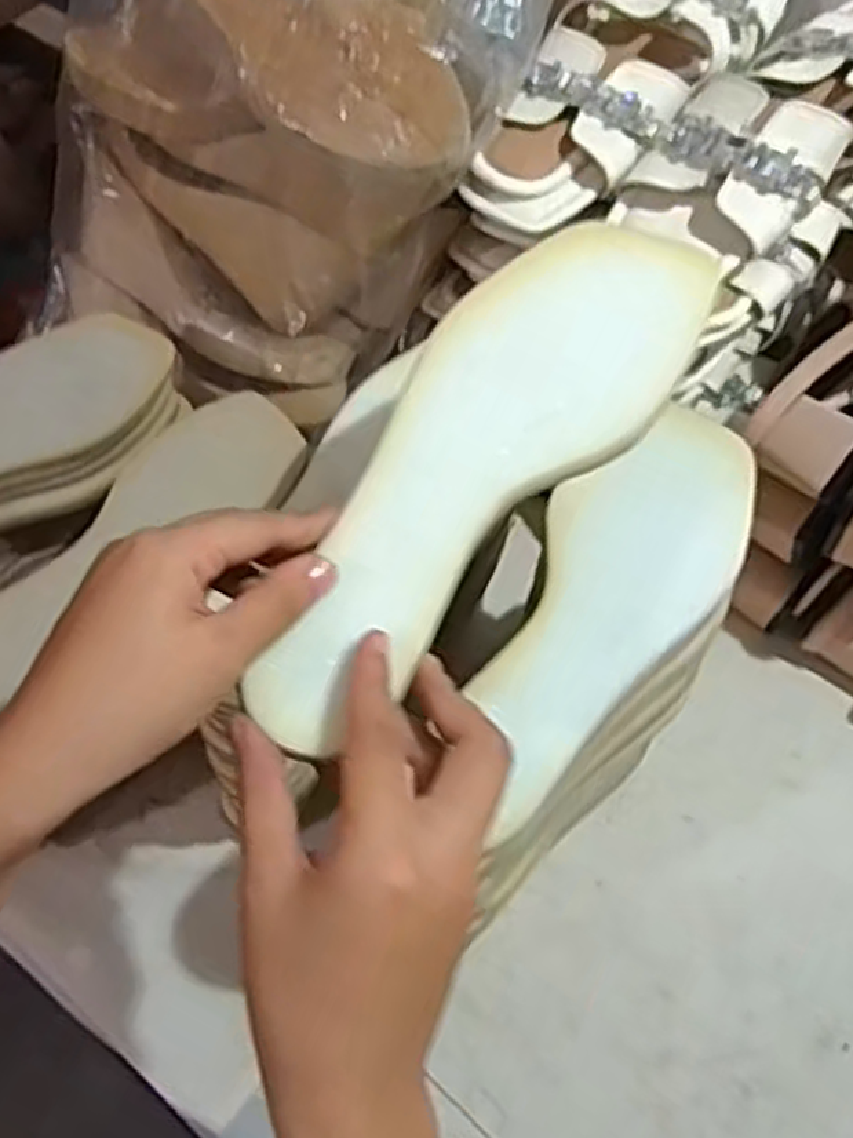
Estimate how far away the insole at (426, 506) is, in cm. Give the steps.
Opposite edges: (681, 241), (245, 714)
Real span ≈ 22.8 cm
Span in pixels = sqrt((681 - 245)^2 + (714 - 241)^2) = 643 px
Focal length ≈ 1030 px
Depth = focal length * real span / span in pixels = 1030 * 22.8 / 643 = 36.5 cm
